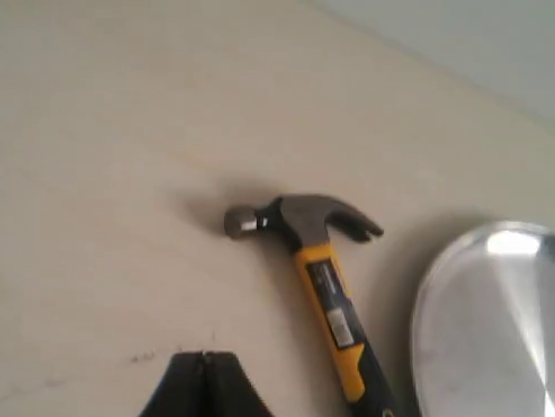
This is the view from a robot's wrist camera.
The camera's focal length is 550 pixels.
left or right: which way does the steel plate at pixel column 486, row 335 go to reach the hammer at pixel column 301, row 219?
left
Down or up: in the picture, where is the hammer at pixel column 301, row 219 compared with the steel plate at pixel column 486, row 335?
up
